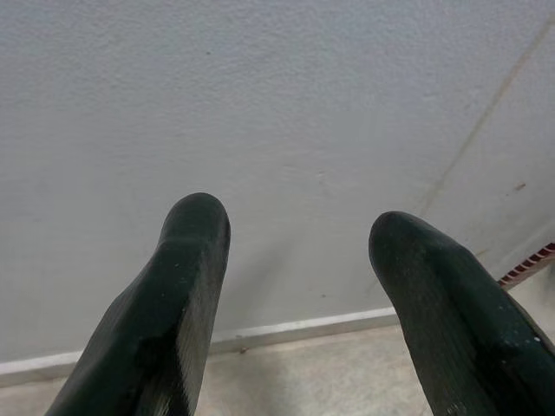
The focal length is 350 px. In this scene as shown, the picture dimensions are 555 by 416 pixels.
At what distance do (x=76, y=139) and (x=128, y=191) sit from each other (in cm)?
6.6

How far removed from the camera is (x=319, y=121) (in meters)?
0.288

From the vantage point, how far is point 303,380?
0.718 m

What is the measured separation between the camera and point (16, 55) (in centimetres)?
20.5

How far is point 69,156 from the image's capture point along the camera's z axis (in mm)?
271

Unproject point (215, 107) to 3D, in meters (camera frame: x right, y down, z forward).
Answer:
(-0.047, -0.073, 0.259)

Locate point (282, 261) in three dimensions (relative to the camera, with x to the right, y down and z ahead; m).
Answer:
(0.004, 0.072, 0.467)

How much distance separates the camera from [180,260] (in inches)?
2.65

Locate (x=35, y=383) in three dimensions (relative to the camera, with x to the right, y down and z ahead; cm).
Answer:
(-44.6, 32.3, 64.3)

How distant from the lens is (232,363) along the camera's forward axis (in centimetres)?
71.7

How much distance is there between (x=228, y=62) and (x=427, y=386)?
0.713 ft

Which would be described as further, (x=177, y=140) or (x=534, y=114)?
(x=534, y=114)

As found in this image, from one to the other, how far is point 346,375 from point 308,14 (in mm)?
710

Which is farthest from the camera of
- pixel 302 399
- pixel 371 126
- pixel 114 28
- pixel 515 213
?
pixel 302 399

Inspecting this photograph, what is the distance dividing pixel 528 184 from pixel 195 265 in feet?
1.603

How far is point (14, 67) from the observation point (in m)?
0.210

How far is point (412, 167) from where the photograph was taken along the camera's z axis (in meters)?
0.362

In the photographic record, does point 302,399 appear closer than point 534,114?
No

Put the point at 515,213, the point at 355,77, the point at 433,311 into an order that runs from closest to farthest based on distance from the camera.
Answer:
the point at 433,311
the point at 355,77
the point at 515,213

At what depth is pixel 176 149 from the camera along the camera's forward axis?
11.16 inches

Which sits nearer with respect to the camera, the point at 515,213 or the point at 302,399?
the point at 515,213

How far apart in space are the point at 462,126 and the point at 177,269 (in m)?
0.335

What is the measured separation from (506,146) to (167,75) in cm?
34.0
